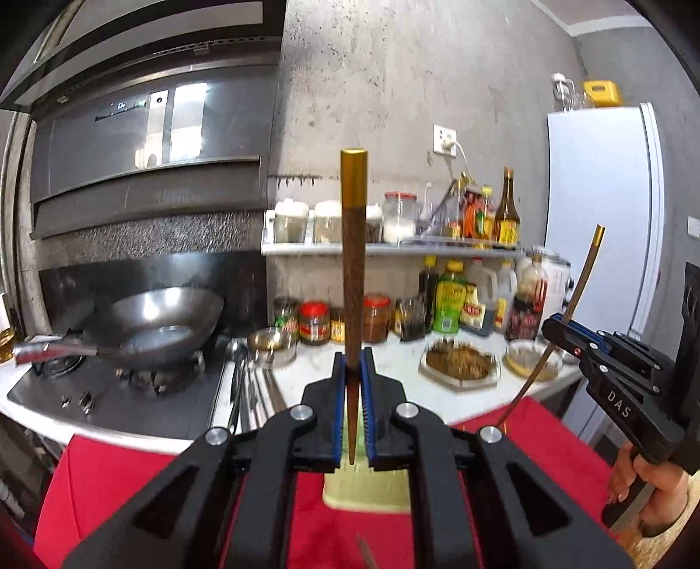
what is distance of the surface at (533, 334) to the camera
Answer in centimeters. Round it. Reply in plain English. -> In this image, the depth of the surface at (533, 334) is roughly 72 centimeters.
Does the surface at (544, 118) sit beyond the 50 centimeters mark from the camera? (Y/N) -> Y
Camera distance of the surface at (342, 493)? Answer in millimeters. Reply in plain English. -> In camera coordinates, the surface at (342, 493) has a depth of 281 millimeters.
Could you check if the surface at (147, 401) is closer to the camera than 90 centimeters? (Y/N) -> Y
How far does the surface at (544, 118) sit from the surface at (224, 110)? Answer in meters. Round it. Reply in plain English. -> In the real scene, the surface at (224, 110) and the surface at (544, 118) are separated by 1.24 meters, point to point.
